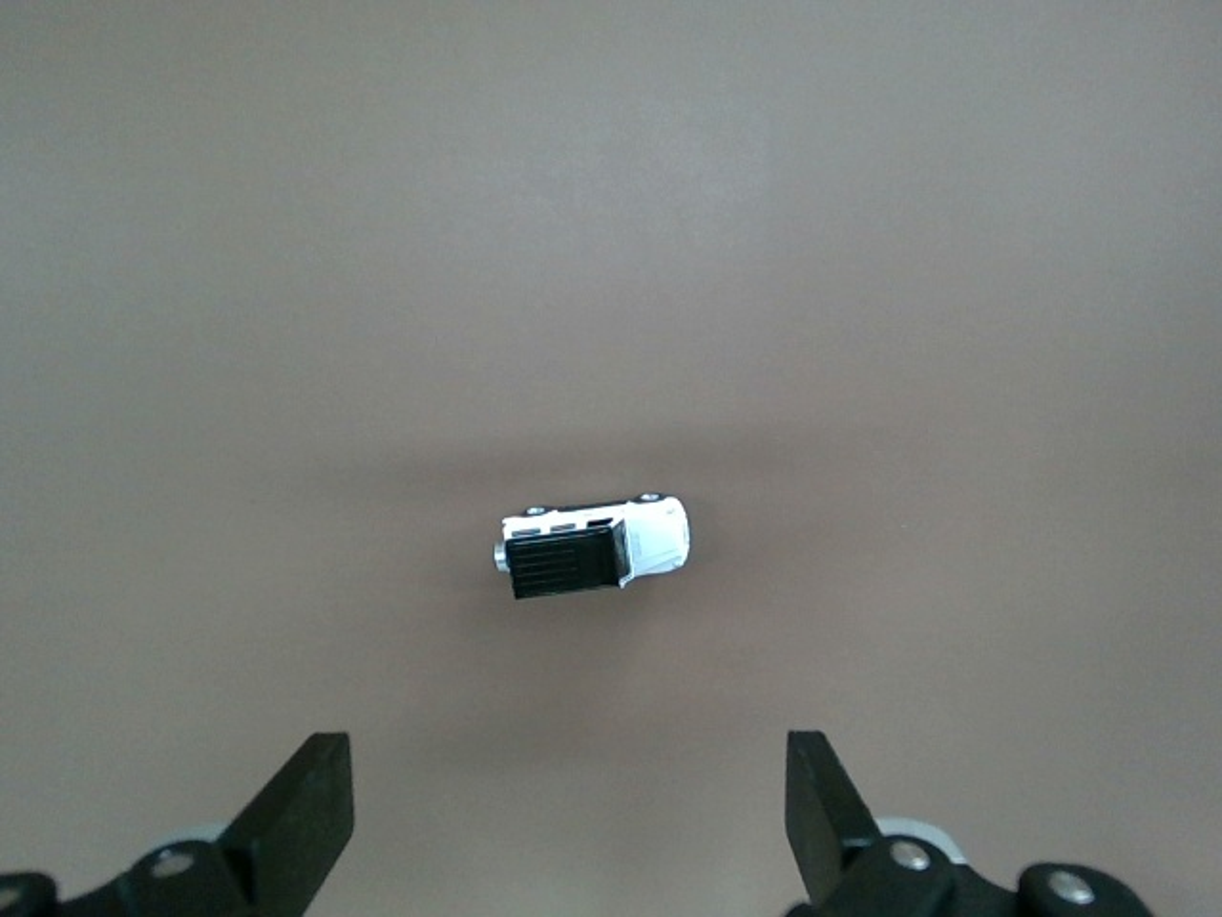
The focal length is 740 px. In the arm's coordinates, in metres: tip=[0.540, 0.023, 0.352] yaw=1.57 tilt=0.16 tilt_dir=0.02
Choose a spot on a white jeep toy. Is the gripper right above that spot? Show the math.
White jeep toy: at (594, 545)
Where the gripper would land: (599, 427)
Gap right in the image ≈ -0.004 m
Gap up in the image ≈ -0.068 m
Image right, in the arm's axes = (cos(yaw), sin(yaw)) = (cos(1.57), sin(1.57)) = (0.001, 1.000)
Image up, in the arm's axes = (-sin(yaw), cos(yaw)) = (-1.000, 0.001)
Move = gap right × image right + gap up × image up = -0.004 × (0.001, 1.000) + (-0.068) × (-1.000, 0.001) = (0.068, -0.004) m
New position = tip + move = (0.540, 0.023) + (0.068, -0.004) = (0.608, 0.019) m
Distance to move = √(0.068² + (-0.004)²) = 0.068 m
Lined up (within 0.02 m)? 0.068 ≥ 0.02, so no
